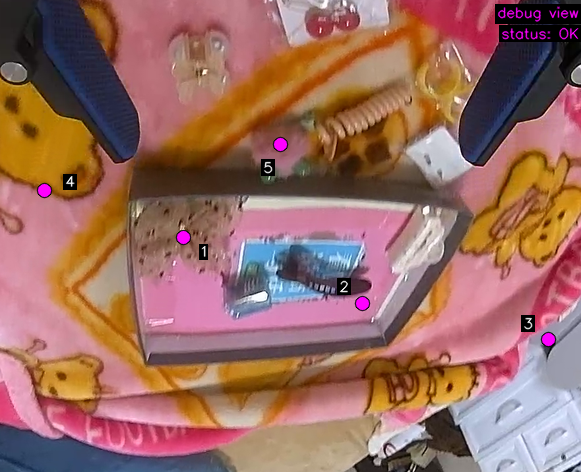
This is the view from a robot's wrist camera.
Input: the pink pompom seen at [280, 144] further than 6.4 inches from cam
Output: Yes
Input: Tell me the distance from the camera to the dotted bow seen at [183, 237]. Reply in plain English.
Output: The camera sees the dotted bow seen at [183, 237] at a depth of 12.6 inches.
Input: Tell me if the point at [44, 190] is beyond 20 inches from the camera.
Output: No
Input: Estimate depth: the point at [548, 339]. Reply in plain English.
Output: In camera coordinates, the point at [548, 339] has a depth of 46.4 inches.
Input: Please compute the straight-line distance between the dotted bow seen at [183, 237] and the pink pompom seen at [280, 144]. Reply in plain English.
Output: Between the dotted bow seen at [183, 237] and the pink pompom seen at [280, 144], the distance is 4.4 inches.
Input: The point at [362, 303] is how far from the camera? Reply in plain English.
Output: The image puts the point at [362, 303] at a depth of 18.9 inches.
